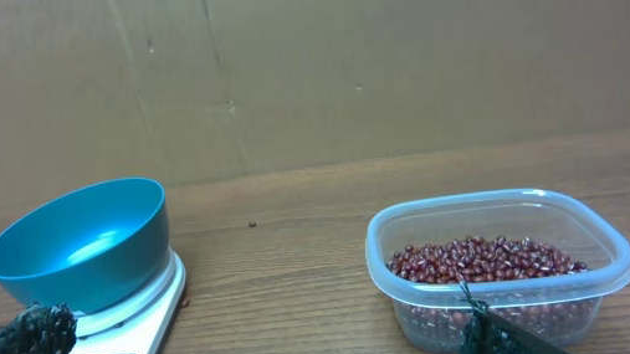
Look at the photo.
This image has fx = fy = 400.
> If an object sitting exactly at the photo's centre swapped places with the white scale at (121, 333), which way would the white scale at (121, 333) move, right or left?
right
> Seen through the back of a slide of this image, which side holds the white scale at (121, 333), left or right?
right
